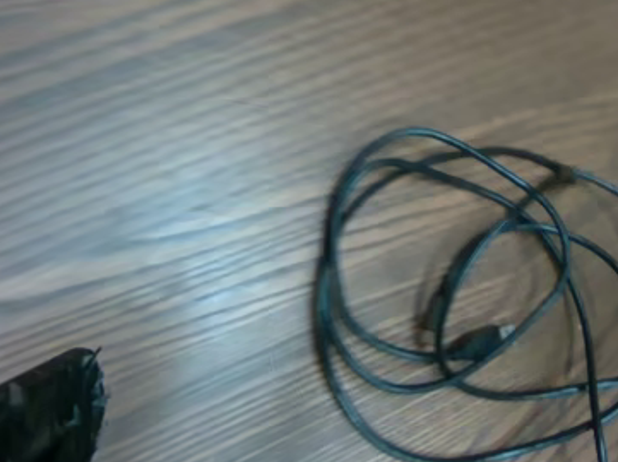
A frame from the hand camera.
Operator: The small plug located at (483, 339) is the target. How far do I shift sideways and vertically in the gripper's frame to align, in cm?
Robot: You'd move 6cm right and 14cm down.
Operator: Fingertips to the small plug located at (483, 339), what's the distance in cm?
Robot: Distance is 23cm.
